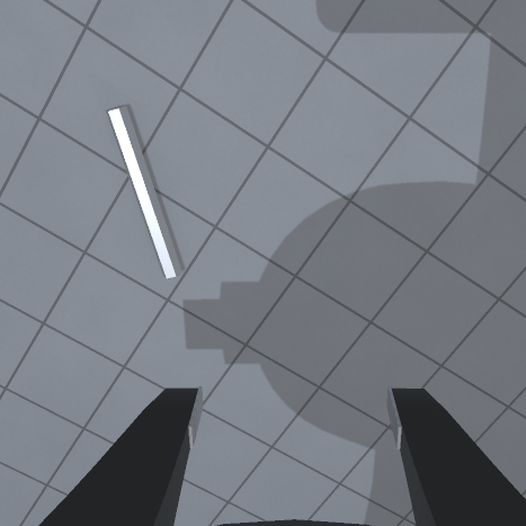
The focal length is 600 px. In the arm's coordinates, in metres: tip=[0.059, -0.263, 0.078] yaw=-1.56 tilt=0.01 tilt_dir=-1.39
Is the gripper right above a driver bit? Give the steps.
Driver bit: at (144, 190)
Spot straight below the gripper: (292, 308)
Gap right in the picture ≈ -0.040 m
Gap up in the picture ≈ 0.036 m
Picture right, in the arm's axes = (cos(yaw), sin(yaw)) = (cos(-1.56), sin(-1.56)) = (0.011, -1.000)
Picture up, in the arm's axes = (-sin(yaw), cos(yaw)) = (1.000, 0.011)
Move = gap right × picture right + gap up × picture up = -0.040 × (0.011, -1.000) + 0.036 × (1.000, 0.011) = (0.036, 0.040) m
Target = tip + move = (0.059, -0.263) + (0.036, 0.040) = (0.095, -0.223) m
Length of the move = √(0.036² + 0.040²) = 0.054 m
Lined up (within 0.02 m)? 0.054 ≥ 0.02, so no
